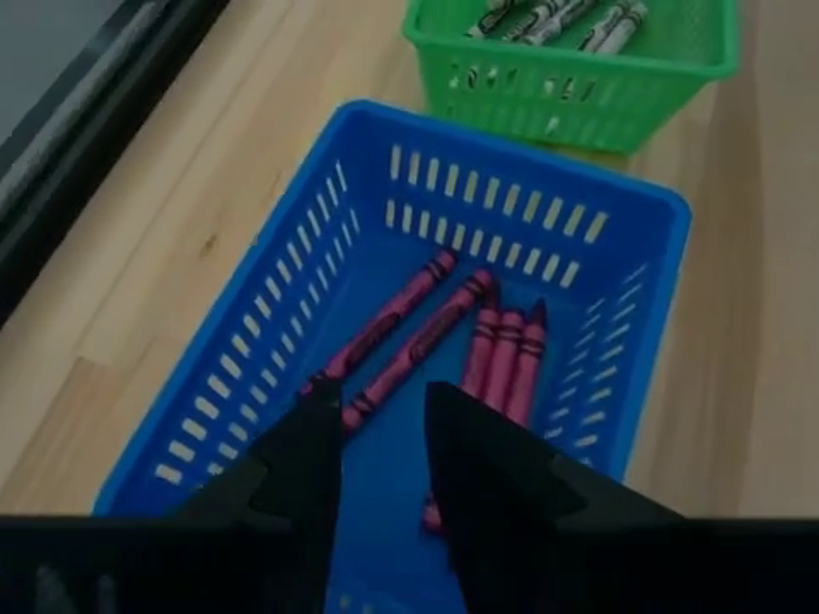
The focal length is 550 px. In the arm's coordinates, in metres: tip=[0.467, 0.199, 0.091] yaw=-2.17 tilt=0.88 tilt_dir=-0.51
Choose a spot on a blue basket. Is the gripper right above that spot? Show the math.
Blue basket: at (642, 205)
Spot straight below the gripper: (402, 497)
Offset right in the picture ≈ 0.075 m
Offset up in the picture ≈ 0.071 m
Picture right, in the arm's axes = (cos(yaw), sin(yaw)) = (cos(-2.17), sin(-2.17)) = (-0.564, -0.826)
Picture up, in the arm's axes = (-sin(yaw), cos(yaw)) = (0.826, -0.564)
Move = offset right × picture right + offset up × picture up = 0.075 × (-0.564, -0.826) + 0.071 × (0.826, -0.564) = (0.016, -0.102) m
Target = tip + move = (0.467, 0.199) + (0.016, -0.102) = (0.483, 0.097) m
Length of the move = √(0.016² + (-0.102)²) = 0.103 m
Lined up (within 0.02 m)? 0.103 ≥ 0.02, so no
